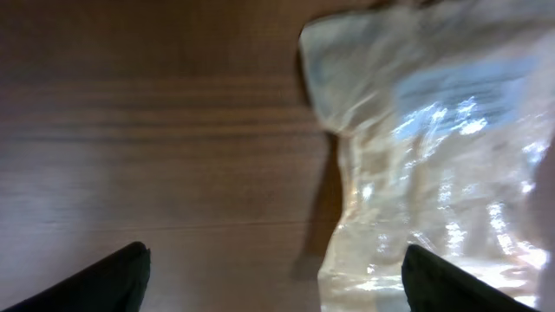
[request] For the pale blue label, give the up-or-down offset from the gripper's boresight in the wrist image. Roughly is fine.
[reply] Up: 0.03 meters.
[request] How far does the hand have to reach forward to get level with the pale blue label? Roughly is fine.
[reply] Around 0.10 meters.
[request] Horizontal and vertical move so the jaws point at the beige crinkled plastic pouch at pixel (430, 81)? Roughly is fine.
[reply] Right: 0.09 meters, then up: 0.04 meters.
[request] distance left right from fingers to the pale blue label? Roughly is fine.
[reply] Right: 0.11 meters.
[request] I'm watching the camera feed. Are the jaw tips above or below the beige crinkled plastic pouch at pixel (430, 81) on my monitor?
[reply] Below.
